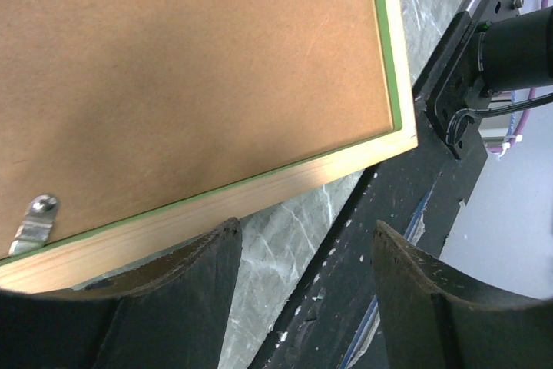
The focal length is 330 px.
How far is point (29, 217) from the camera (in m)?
0.10
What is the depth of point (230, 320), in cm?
17.3
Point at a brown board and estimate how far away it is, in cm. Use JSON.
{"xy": [165, 98], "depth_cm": 12.4}
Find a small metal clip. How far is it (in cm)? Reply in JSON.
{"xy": [34, 231], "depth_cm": 10.1}
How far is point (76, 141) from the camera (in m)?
0.11
